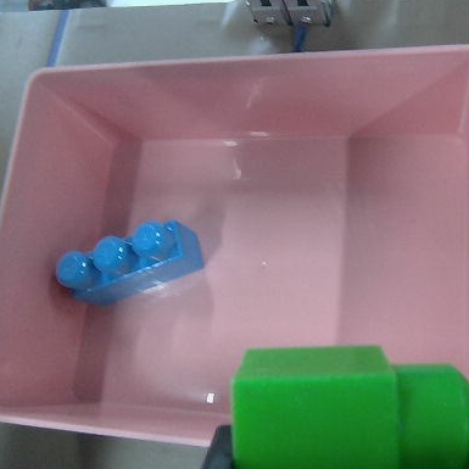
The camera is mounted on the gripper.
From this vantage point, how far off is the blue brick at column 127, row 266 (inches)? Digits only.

16.2

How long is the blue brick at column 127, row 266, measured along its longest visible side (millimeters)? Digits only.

102

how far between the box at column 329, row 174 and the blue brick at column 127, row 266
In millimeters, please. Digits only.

168

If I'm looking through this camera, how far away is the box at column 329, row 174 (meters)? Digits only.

0.447

